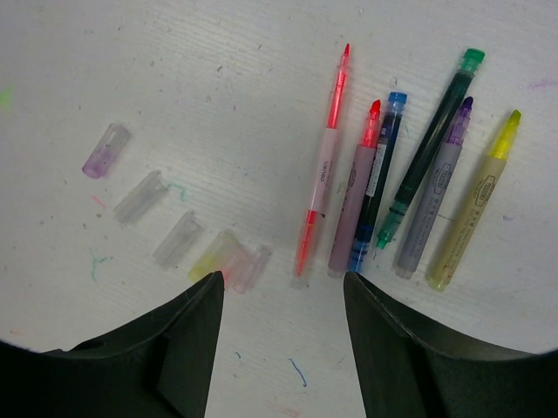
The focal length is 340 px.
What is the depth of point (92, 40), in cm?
21.3
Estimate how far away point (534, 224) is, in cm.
18.9
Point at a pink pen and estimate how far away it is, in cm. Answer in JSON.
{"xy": [364, 152], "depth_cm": 18.9}
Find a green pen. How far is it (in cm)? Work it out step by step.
Location: (473, 57)
Endpoints: (379, 249), (476, 50)
Apparent span = √((476 - 379)² + (249 - 50)²) = 221 px
True span ≈ 11.6 cm
Distance from the camera = focal length × true span / apparent span = 340 × 11.6 / 221 = 17.8 cm
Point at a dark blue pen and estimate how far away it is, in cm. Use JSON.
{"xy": [398, 99], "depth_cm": 18.1}
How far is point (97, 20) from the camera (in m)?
0.21
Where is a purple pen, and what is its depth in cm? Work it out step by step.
Location: (445, 163)
Endpoints: (402, 277), (469, 97)
Apparent span = √((469 - 402)² + (277 - 97)²) = 192 px
True span ≈ 10.7 cm
Distance from the camera = focal length × true span / apparent span = 340 × 10.7 / 192 = 18.9 cm
